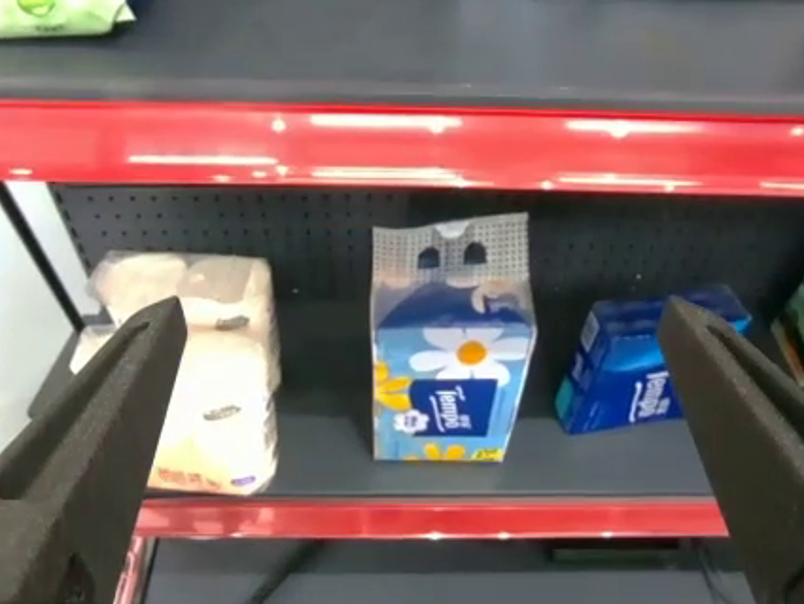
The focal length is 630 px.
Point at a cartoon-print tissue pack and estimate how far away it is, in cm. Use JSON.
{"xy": [454, 320], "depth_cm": 50.9}
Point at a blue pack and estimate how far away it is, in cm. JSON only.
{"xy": [613, 394], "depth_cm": 62.6}
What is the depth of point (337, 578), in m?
0.962
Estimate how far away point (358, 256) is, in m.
0.748
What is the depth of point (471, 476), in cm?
63.9
